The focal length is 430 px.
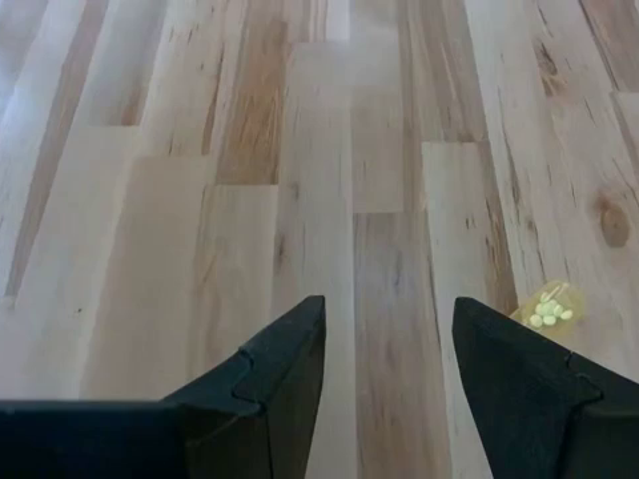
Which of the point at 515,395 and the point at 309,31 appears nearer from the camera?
the point at 515,395

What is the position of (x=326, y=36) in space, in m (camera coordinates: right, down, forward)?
(0.006, -0.144, 0.307)

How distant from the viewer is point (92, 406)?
0.037 metres

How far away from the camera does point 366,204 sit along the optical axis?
0.250 metres

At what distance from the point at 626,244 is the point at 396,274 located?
13.5 centimetres

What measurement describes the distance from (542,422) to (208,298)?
192mm

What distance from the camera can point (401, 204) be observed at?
249mm

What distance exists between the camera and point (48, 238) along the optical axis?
252 millimetres

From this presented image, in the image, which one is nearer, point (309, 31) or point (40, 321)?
point (40, 321)

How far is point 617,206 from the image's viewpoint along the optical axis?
240mm

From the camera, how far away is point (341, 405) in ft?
0.680

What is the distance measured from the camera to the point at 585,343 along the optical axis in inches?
8.28

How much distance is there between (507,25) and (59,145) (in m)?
0.314

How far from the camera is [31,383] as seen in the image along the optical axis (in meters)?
0.220

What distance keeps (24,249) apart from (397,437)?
22.3 cm

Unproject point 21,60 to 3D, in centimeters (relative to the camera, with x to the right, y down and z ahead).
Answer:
(-20.1, -12.2, 31.0)

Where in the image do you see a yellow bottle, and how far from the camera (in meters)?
(545, 309), 0.216 meters

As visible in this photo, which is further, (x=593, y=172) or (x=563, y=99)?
(x=563, y=99)
